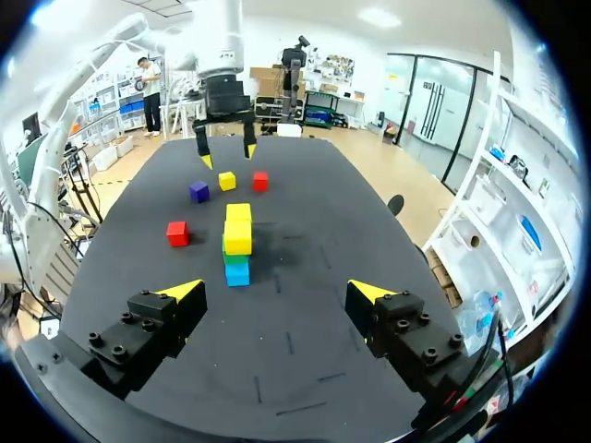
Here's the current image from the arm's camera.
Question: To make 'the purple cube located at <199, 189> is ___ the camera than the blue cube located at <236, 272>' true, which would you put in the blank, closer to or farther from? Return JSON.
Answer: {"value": "farther from"}

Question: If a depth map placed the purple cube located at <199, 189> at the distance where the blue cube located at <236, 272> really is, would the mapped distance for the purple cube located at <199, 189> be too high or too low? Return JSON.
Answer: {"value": "too low"}

